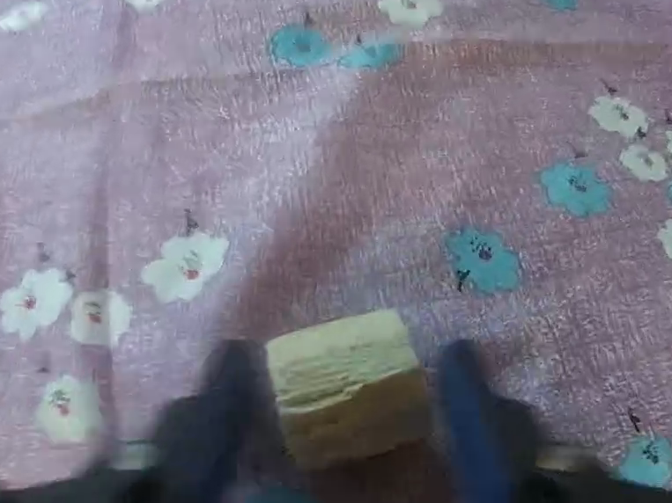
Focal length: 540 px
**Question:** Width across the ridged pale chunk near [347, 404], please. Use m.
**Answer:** The ridged pale chunk near [347, 404]: about 0.031 meters.

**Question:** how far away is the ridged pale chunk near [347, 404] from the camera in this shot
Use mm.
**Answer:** Somewhere near 104 millimeters.

